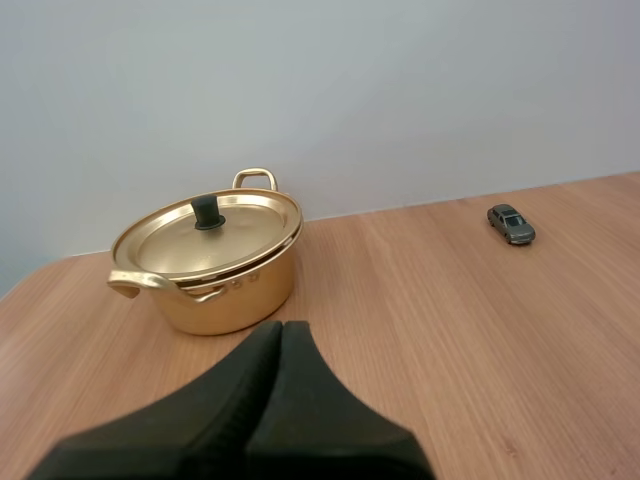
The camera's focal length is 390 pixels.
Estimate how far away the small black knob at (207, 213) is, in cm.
34.3
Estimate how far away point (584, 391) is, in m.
0.246
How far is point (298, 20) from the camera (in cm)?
38.9
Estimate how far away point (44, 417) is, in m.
0.284
